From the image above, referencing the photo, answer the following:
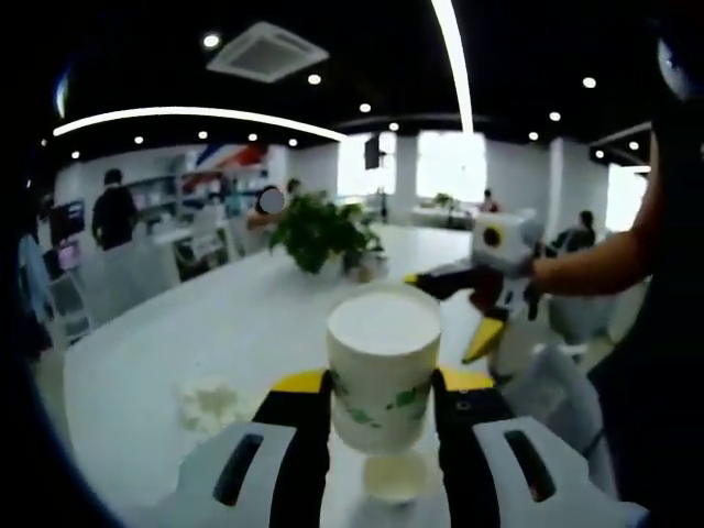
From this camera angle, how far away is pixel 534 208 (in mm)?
4219

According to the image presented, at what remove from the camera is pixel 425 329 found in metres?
0.094

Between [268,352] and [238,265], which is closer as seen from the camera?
[268,352]

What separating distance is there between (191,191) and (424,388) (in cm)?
561.9

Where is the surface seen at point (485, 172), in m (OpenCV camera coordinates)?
(2.468, -2.199, 4.520)

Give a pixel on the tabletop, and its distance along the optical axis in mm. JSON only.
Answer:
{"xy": [198, 330], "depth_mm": 519}

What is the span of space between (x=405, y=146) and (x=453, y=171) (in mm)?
1324

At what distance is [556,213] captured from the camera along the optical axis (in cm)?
368.8

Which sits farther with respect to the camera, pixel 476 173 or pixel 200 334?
pixel 476 173

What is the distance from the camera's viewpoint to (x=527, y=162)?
401.8 centimetres

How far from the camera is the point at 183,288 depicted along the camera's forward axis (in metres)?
0.764

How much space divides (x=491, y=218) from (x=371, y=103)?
4.986 metres

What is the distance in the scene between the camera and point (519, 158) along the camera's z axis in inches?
160.66

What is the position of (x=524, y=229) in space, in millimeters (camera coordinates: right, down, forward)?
(167, -46, 223)

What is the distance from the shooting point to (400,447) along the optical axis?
105 mm

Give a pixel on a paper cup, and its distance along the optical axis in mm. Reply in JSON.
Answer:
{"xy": [382, 369], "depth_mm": 82}

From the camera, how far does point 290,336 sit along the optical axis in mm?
550

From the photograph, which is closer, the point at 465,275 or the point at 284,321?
the point at 465,275

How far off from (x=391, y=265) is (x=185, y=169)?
519.0 centimetres
